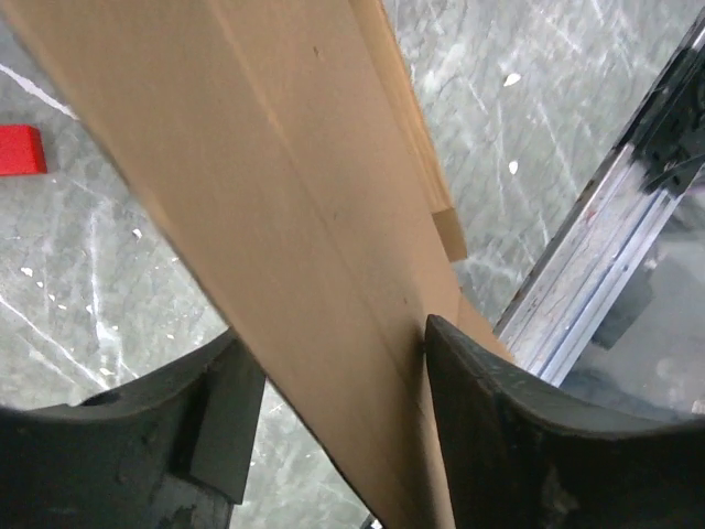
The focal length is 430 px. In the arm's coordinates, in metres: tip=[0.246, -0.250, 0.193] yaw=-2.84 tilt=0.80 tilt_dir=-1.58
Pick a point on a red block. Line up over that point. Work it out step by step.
Red block: at (20, 140)
Going straight down, the gripper lands at: (355, 321)
Gap right in the image ≈ -0.158 m
Gap up in the image ≈ 0.082 m
Image right, in the arm's axes = (cos(yaw), sin(yaw)) = (cos(-2.84), sin(-2.84)) = (-0.955, -0.297)
Image up, in the arm's axes = (-sin(yaw), cos(yaw)) = (0.297, -0.955)
Move = gap right × image right + gap up × image up = -0.158 × (-0.955, -0.297) + 0.082 × (0.297, -0.955) = (0.175, -0.031) m
Goal = tip + move = (0.246, -0.250) + (0.175, -0.031) = (0.421, -0.281) m
Distance to move = √(0.175² + (-0.031)²) = 0.178 m
Lined up to begin with (within 0.02 m)? 0.178 ≥ 0.02, so no
